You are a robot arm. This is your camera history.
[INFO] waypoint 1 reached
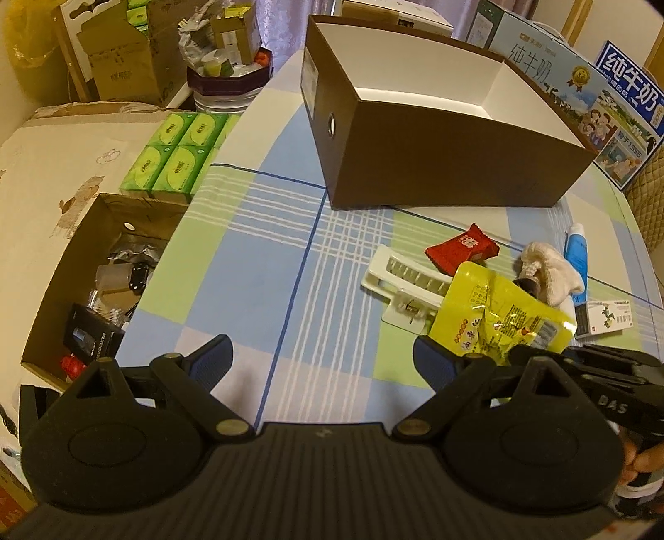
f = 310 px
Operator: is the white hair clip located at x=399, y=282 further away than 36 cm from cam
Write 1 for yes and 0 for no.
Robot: 0
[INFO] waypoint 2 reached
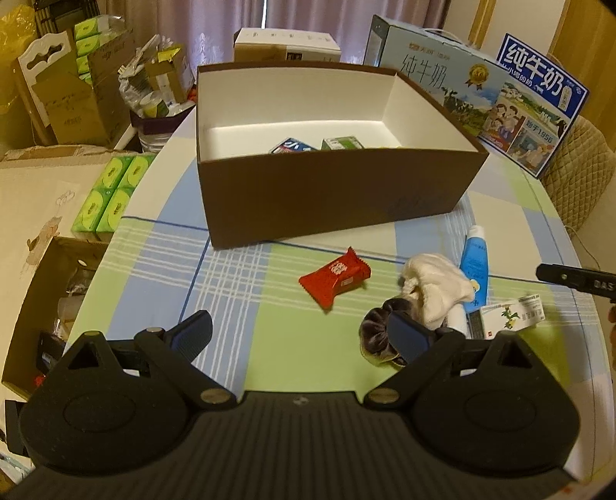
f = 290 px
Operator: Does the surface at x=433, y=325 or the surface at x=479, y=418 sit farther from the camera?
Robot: surface at x=433, y=325
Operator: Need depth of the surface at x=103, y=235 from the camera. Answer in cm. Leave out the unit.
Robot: 51.2
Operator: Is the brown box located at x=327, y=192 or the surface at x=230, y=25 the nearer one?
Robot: brown box located at x=327, y=192
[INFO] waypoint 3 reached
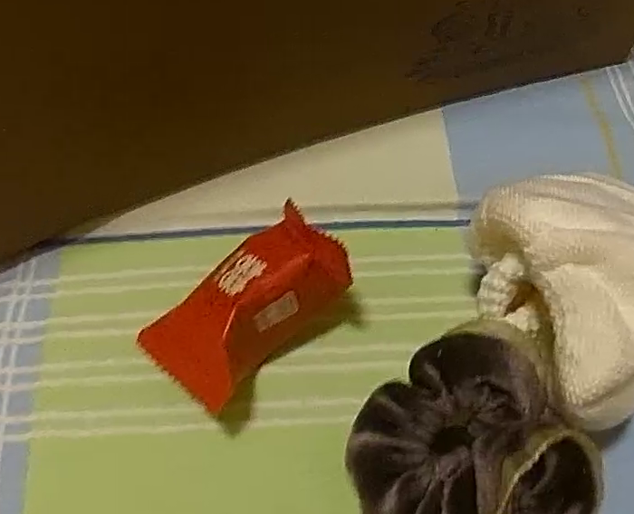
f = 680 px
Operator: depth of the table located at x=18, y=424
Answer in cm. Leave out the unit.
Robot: 19.8
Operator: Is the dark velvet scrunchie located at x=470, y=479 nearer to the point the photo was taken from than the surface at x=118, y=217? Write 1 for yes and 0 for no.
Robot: 1
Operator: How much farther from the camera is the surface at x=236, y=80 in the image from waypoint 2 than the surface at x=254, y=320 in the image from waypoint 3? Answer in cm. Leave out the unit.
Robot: 18.6
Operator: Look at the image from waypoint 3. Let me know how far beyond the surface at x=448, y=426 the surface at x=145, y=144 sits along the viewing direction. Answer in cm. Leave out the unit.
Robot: 6.2
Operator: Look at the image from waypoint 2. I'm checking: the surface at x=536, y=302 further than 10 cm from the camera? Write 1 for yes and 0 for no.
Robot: 1
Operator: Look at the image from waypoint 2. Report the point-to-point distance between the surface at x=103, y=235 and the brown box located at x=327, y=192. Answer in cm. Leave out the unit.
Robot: 50.7
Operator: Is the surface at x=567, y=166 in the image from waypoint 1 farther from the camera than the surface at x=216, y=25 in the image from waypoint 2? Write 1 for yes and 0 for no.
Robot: 0
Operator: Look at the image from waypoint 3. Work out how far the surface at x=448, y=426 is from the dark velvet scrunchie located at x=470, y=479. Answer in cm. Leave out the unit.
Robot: 1.6
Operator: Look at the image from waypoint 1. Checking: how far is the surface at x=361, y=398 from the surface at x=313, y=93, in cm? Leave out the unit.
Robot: 32.3
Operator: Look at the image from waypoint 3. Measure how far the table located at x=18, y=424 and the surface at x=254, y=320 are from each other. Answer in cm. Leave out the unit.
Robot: 8.6
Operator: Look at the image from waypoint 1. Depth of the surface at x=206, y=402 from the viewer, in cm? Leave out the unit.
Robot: 6.9
